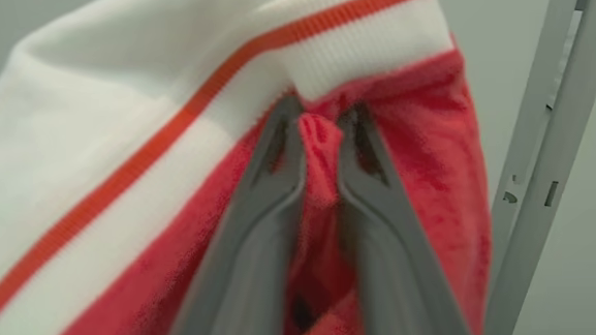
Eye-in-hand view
**39 centimetres — is point (556, 68) closer than that to the camera?**
No.

**Looking at this photo, what's the depth of point (582, 124), in cm?**
I'd say 57.5 centimetres.

**What's the spatial distance between point (556, 68) and point (506, 150), in cm?**
10.7 centimetres

**Need depth of point (505, 68) from the camera. Answer in cm.**
Close to 54.4 centimetres.

**At what distance from the camera does point (584, 12) appear, in cm?**
About 52.3 centimetres from the camera.

